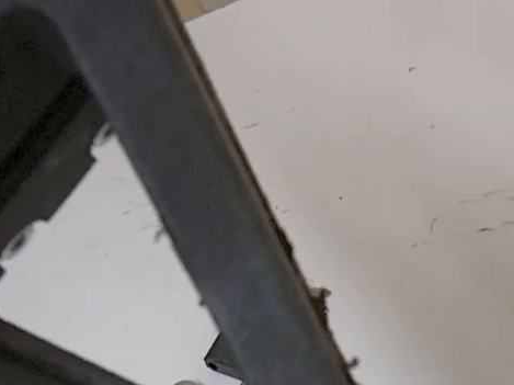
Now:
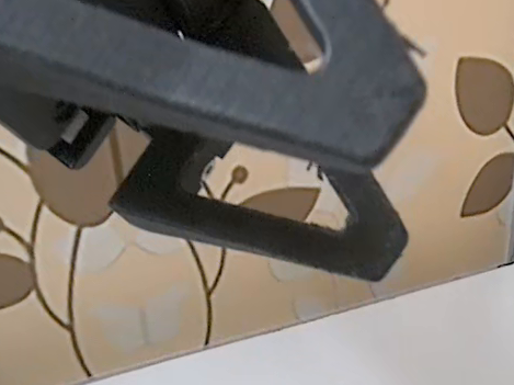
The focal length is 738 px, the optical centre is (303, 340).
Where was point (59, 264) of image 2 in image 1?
out of view
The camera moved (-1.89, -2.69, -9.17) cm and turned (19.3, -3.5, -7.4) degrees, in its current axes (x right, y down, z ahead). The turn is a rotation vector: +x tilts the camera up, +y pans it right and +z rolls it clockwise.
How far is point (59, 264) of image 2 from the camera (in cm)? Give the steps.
Same point in image 1: out of view, so can't triangulate
Depth ≈ 70.2 cm
